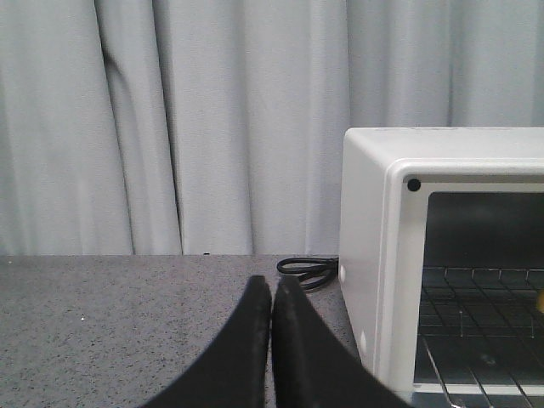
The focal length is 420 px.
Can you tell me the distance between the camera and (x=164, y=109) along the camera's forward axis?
599 millimetres

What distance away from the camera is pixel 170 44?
576mm

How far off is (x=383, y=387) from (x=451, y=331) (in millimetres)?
374

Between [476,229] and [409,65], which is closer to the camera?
[476,229]

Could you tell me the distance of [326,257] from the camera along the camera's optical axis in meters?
0.632

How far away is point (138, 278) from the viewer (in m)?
0.571

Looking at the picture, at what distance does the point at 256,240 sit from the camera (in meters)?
0.661

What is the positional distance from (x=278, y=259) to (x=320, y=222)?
3.32 inches

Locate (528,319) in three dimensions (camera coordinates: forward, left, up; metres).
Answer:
(0.399, -0.242, -0.125)

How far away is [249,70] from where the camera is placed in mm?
597

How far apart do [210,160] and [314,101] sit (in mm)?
169

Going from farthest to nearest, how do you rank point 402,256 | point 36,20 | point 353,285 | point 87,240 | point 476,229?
1. point 87,240
2. point 36,20
3. point 476,229
4. point 353,285
5. point 402,256

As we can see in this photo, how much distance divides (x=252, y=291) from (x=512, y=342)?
1.191 ft

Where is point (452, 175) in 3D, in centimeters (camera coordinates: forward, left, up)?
(24.5, -10.5, 0.7)

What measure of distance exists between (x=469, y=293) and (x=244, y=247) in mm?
324

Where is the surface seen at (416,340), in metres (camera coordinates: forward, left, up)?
(0.280, -0.095, -0.102)

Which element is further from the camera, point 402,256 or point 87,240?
point 87,240

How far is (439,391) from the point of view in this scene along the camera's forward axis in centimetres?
29.4

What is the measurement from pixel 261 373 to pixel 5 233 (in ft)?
2.391

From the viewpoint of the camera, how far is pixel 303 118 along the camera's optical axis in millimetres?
606

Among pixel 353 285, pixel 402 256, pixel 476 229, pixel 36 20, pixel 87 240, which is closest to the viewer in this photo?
pixel 402 256

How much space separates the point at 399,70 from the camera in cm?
58.2
